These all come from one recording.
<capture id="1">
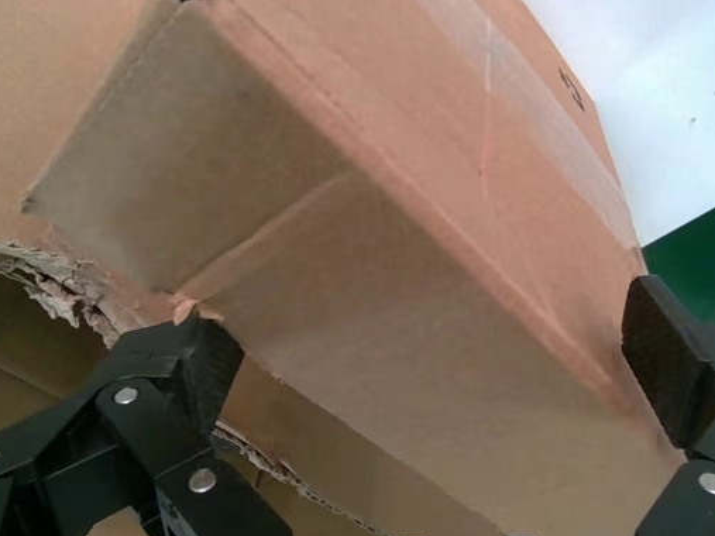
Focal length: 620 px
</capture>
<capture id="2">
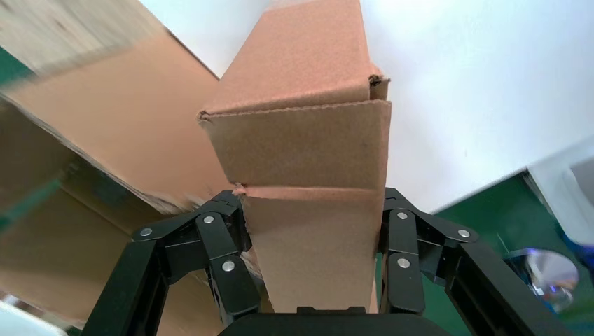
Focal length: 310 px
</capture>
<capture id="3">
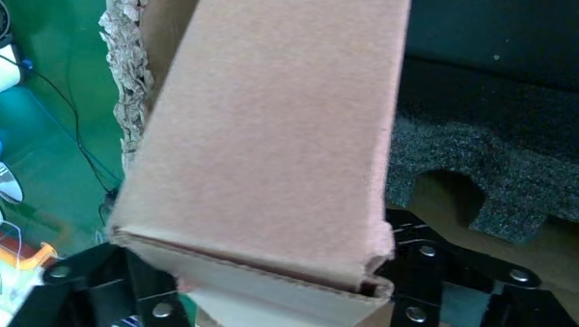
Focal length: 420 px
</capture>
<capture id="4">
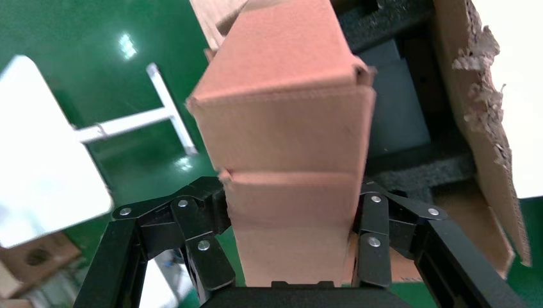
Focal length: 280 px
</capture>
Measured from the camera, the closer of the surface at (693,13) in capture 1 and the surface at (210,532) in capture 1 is the surface at (210,532) in capture 1.
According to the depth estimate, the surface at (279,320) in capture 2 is 72mm from the camera.
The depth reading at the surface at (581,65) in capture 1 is 340mm.
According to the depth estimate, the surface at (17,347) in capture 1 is 496mm from the camera.
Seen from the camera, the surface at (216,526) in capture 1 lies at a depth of 81mm.
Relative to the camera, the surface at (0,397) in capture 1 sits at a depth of 472mm.
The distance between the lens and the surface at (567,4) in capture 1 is 316mm.
